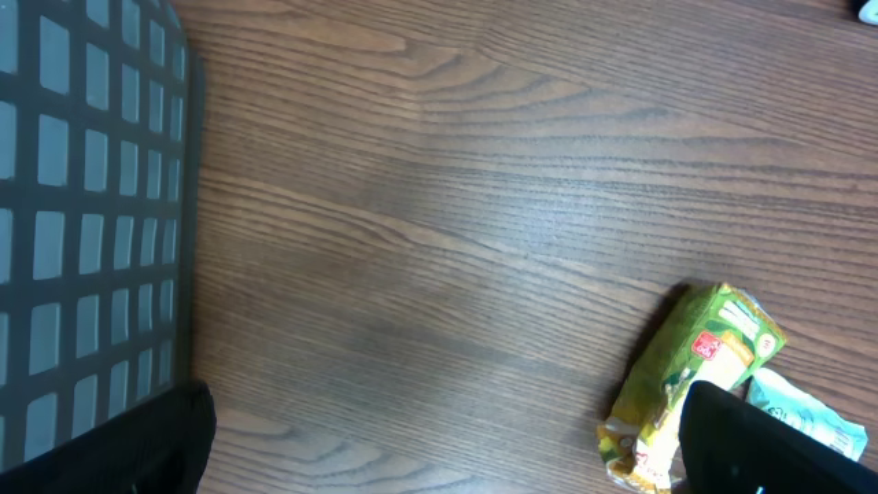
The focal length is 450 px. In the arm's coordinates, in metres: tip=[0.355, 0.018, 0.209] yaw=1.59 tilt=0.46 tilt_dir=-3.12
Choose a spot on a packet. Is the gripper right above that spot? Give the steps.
Packet: pixel (718, 338)
Spot straight below the gripper: (440, 297)
Error right in the image ≈ 0.166 m
Error up in the image ≈ -0.018 m
Image right, in the arm's axes = (cos(yaw), sin(yaw)) = (cos(1.59), sin(1.59)) = (-0.019, 1.000)
Image up, in the arm's axes = (-sin(yaw), cos(yaw)) = (-1.000, -0.019)
Move = error right × image right + error up × image up = 0.166 × (-0.019, 1.000) + (-0.018) × (-1.000, -0.019) = (0.015, 0.166) m
New position = tip + move = (0.355, 0.018) + (0.015, 0.166) = (0.370, 0.184) m
Length of the move = √(0.015² + 0.166²) = 0.167 m
Lined up (within 0.02 m)? 0.167 ≥ 0.02, so no
